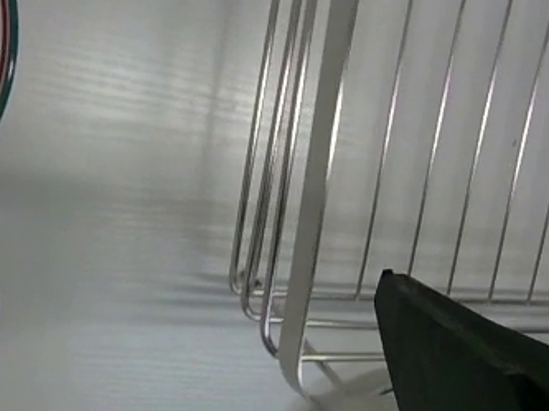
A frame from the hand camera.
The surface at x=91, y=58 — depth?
Somewhere near 10.8 inches.
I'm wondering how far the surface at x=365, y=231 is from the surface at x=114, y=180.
Around 5.5 inches, point to point.
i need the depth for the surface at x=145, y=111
I'd say 11.4 inches.
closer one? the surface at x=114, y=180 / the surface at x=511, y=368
Closer: the surface at x=511, y=368
